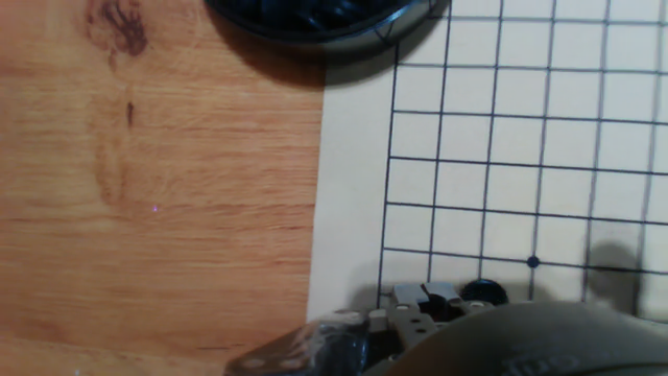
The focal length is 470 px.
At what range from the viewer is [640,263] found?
0.218 m

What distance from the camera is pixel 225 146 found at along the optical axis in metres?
0.245

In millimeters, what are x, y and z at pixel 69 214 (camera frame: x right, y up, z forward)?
(-147, -13, 256)

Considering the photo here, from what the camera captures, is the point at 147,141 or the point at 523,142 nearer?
the point at 523,142

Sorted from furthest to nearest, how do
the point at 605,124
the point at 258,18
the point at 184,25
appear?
the point at 184,25 → the point at 605,124 → the point at 258,18

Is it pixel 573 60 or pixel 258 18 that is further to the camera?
pixel 573 60

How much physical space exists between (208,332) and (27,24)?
195mm

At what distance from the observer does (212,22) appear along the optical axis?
244 mm

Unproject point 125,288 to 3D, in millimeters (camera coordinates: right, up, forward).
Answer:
(-115, -52, 253)

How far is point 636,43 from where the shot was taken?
21.6 centimetres

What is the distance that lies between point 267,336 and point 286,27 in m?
0.151

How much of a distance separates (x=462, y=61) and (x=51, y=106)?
0.715 feet

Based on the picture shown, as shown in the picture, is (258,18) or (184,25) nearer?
(258,18)

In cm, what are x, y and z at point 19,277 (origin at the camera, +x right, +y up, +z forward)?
(-17.7, -4.7, 26.1)

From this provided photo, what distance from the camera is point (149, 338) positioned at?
0.252m

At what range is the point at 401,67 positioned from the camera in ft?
0.758

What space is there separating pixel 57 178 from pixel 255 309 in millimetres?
129

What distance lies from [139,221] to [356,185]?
117 millimetres

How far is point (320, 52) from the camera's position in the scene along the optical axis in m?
0.216

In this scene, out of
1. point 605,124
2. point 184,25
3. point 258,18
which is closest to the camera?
point 258,18

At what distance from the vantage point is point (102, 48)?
253 millimetres

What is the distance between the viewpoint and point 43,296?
0.259 metres

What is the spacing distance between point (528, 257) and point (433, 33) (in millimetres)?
116
